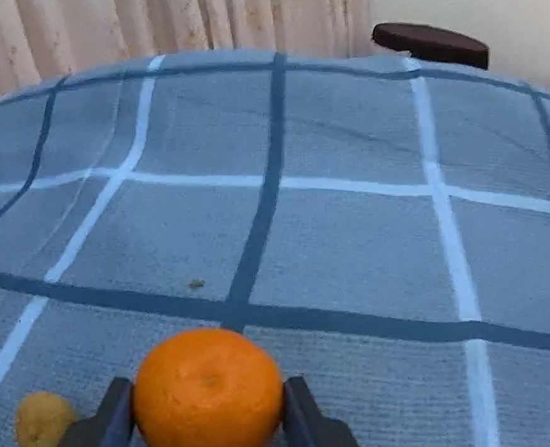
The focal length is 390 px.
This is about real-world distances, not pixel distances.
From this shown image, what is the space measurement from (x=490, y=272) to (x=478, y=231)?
0.03 metres

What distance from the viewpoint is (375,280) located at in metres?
0.17

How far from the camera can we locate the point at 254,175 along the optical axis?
0.25 meters

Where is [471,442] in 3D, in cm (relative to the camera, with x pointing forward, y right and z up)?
(10.6, 7.3, -7.1)

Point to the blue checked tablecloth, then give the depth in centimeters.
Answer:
[343, 238], 19.8 centimeters

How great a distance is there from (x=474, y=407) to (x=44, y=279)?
0.22 m

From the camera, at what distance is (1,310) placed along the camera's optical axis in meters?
0.17

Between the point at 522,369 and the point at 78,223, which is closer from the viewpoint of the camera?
the point at 522,369

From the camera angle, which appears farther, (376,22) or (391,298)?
(376,22)

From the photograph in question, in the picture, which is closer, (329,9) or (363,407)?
(363,407)

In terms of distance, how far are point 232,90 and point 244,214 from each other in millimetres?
113

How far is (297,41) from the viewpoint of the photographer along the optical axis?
5.773 feet

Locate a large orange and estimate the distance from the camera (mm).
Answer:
[209, 400], 92 mm

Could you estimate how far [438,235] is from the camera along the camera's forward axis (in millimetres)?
196

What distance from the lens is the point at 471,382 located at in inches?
4.94

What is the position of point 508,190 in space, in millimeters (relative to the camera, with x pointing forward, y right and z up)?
(222, 156, 28)

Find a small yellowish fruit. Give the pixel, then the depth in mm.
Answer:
(43, 420), 100 mm

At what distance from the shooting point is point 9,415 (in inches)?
4.62

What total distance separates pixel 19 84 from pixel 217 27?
746 mm

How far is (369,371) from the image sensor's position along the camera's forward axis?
13.6cm
